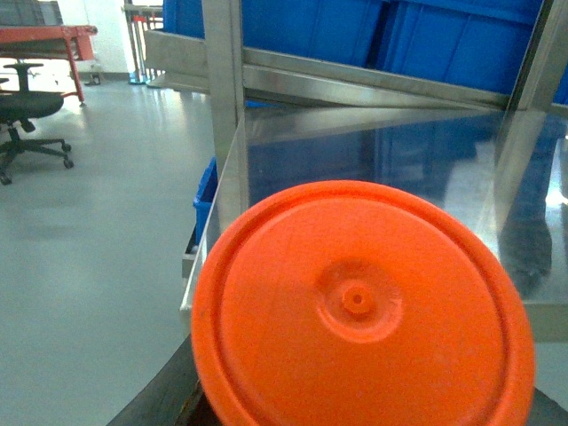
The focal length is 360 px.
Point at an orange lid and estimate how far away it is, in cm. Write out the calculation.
Pixel: (351, 306)
Edge pixels: (193, 303), (521, 303)
Apparent span = 521 − 193 = 328 px
Actual span ≈ 5.9 cm
Distance from the camera = focal length × actual span / apparent span = 360 × 5.9 / 328 = 6.5 cm
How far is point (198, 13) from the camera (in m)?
0.72
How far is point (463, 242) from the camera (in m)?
0.07
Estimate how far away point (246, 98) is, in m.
0.75
